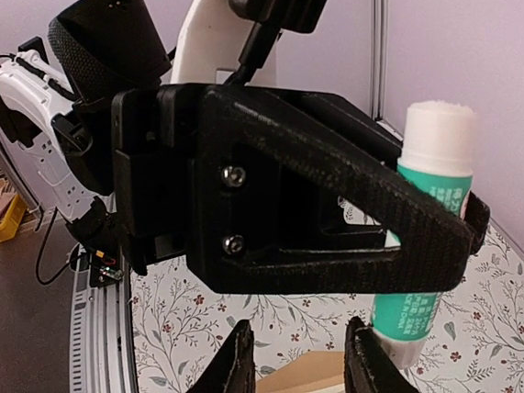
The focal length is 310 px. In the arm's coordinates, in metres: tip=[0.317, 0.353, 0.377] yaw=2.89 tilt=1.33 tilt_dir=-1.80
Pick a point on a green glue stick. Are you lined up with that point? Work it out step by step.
Green glue stick: at (435, 161)
Where the gripper would land if lowered straight down: (299, 330)
Error right in the image ≈ 0.035 m
Error up in the image ≈ 0.011 m
Image right, in the arm's axes = (cos(yaw), sin(yaw)) = (cos(2.89), sin(2.89)) = (-0.969, 0.249)
Image up, in the arm's axes = (-sin(yaw), cos(yaw)) = (-0.249, -0.969)
Move = error right × image right + error up × image up = 0.035 × (-0.969, 0.249) + 0.011 × (-0.249, -0.969) = (-0.037, -0.002) m
Target = tip + move = (0.317, 0.353) + (-0.037, -0.002) = (0.280, 0.351) m
Distance to move = √((-0.037)² + (-0.002)²) = 0.037 m
Lined up (within 0.02 m)? 0.037 ≥ 0.02, so no
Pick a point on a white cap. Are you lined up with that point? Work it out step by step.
White cap: at (439, 136)
Where the gripper would land if lowered straight down: (299, 330)
Error right in the image ≈ 0.037 m
Error up in the image ≈ 0.015 m
Image right, in the arm's axes = (cos(yaw), sin(yaw)) = (cos(2.89), sin(2.89)) = (-0.969, 0.249)
Image up, in the arm's axes = (-sin(yaw), cos(yaw)) = (-0.249, -0.969)
Move = error right × image right + error up × image up = 0.037 × (-0.969, 0.249) + 0.015 × (-0.249, -0.969) = (-0.040, -0.005) m
Target = tip + move = (0.317, 0.353) + (-0.040, -0.005) = (0.277, 0.348) m
Distance to move = √((-0.040)² + (-0.005)²) = 0.040 m
Lined up (within 0.02 m)? 0.040 ≥ 0.02, so no
